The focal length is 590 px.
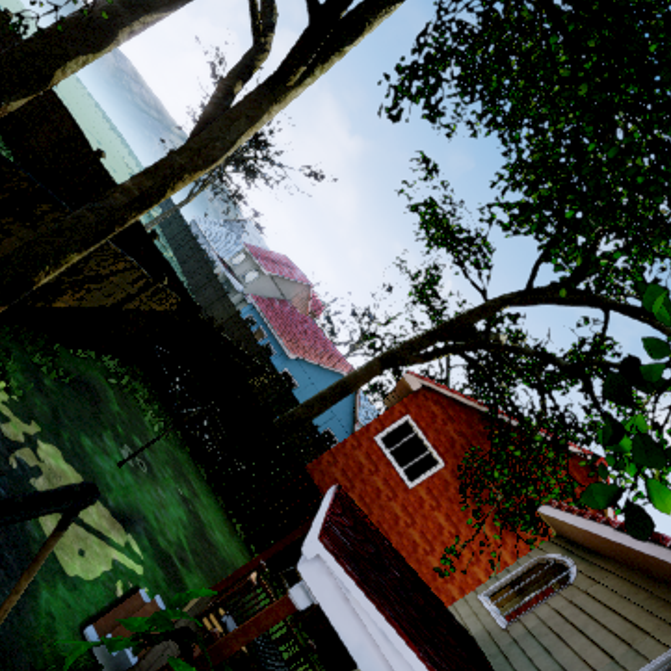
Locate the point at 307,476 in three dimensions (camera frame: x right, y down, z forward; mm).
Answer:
(-845, 3689, 15774)

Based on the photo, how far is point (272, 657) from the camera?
28.2 ft

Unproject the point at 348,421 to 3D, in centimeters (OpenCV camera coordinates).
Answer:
(66, 667, 4759)

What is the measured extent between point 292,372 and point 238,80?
37.4 m

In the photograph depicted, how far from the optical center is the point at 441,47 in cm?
862

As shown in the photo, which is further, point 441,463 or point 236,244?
point 236,244

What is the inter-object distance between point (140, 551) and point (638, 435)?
30.3ft

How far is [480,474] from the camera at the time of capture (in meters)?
19.1

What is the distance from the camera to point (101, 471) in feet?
32.0

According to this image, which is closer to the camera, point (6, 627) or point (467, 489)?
point (6, 627)

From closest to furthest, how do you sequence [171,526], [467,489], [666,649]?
[666,649] < [171,526] < [467,489]

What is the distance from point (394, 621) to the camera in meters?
4.84

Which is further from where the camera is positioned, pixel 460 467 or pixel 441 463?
pixel 441 463

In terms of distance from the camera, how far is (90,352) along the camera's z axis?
42.2ft

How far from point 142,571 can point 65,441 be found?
237 cm

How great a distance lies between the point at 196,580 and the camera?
426 inches

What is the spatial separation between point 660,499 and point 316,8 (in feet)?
19.6

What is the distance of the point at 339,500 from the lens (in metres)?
8.42

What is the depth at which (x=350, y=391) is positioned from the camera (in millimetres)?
18710

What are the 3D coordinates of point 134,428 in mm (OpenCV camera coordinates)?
(-4515, 2064, 12776)

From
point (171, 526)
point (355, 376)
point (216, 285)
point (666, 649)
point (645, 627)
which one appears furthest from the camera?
point (216, 285)

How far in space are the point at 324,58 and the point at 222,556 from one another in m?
10.6

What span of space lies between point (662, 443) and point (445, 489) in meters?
13.4
